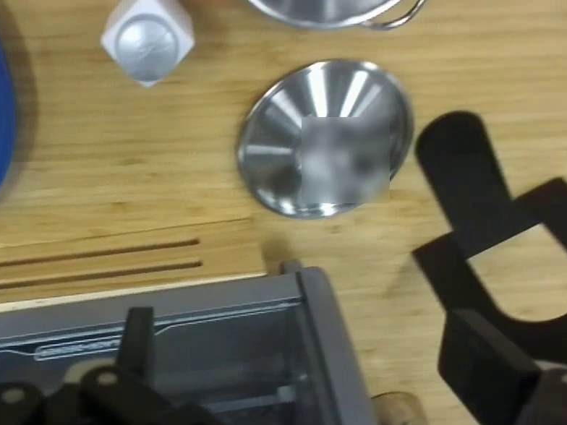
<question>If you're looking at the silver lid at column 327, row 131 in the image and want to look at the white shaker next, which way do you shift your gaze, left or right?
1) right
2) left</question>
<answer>2) left</answer>
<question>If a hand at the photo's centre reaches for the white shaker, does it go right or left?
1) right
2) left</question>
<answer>2) left</answer>
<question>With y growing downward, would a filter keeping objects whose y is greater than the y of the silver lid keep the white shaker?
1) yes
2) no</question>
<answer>2) no</answer>
